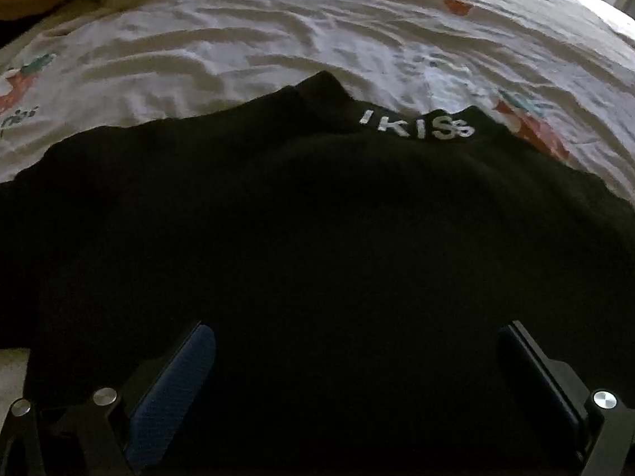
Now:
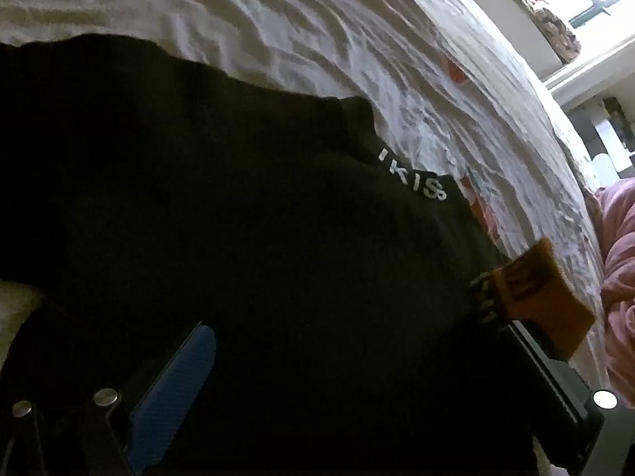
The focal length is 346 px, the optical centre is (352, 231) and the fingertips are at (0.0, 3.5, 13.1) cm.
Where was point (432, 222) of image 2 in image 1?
[462, 165]
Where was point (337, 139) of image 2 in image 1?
[302, 124]
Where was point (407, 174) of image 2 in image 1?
[407, 124]
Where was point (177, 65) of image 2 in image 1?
[129, 133]
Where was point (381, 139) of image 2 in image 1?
[367, 102]
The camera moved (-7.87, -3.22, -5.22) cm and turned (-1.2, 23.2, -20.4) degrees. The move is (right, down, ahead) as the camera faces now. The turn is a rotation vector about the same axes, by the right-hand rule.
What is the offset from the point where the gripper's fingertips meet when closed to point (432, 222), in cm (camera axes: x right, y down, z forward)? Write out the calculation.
In image 1: (462, 165)
Lens distortion: small
Without the rotation = (462, 165) rotated by (1.2, -23.2, 20.4) degrees = (338, 178)
Parallax in x = 338 − 432 = -94 px
Pixels from centre = 338 − 352 = -14 px
Depth = (focal length × move right − pixels from centre × move ahead) / parallax = (346 × (-7.87) − (-14) × (-5.22)) / (-94) = (-2723.02 − 73.08) / (-94) = -2796.1 / (-94) = 29.7 cm
Right of the camera = (x − centre x) × depth / focal length = (432 − 352) × 29.7 / 346 = 6.9 cm
Down from the camera = (y − centre y) × depth / focal length = (222 − 231) × 29.7 / 346 = -0.8 cm
Offset = (right, down, depth) − fingertips = (6.9, -0.8, 29.7) − (0.0, 3.5, 13.1) = (6.9, -4.3, 16.6) cm
If I closed now, would that point be between the fingertips? no
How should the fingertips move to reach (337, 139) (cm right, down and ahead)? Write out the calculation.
In image 1: (302, 124)
Lens distortion: small
Without the rotation = (302, 124) rotated by (1.2, -23.2, 20.4) degrees = (195, 62)
Parallax in x = 195 − 337 = -142 px
Pixels from centre = 195 − 352 = -157 px
Depth = (focal length × move right − pixels from centre × move ahead) / parallax = (346 × (-7.87) − (-157) × (-5.22)) / (-142) = (-2723.02 − 819.54) / (-142) = -3542.56 / (-142) = 24.9 cm
Right of the camera ≈ -1.1 cm
Down from the camera ≈ -6.8 cm
Offset = (right, down, depth) − fingertips = (-1.1, -6.8, 24.9) − (0.0, 3.5, 13.1) = (-1.1, -10.3, 11.8) cm
If I closed now, would that point be between the fingertips? no
